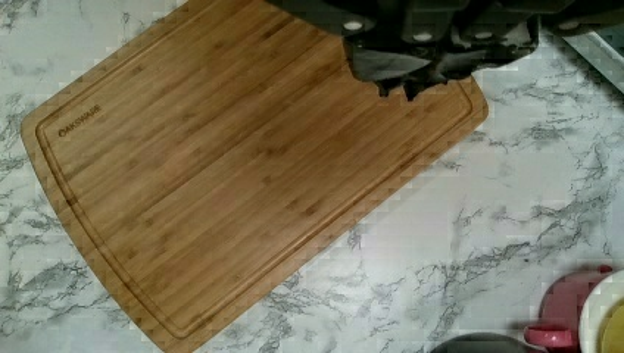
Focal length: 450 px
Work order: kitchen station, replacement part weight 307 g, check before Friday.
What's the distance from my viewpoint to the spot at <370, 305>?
0.441 meters.

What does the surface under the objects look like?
White with grey marble-like veins

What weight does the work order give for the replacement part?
307 g

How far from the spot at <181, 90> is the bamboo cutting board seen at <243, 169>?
0.107 meters.

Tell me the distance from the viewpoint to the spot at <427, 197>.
0.460 meters.

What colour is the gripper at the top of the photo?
The gripper is black.

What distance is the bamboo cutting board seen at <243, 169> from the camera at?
0.454 meters.

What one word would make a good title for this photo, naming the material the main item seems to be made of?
Wood

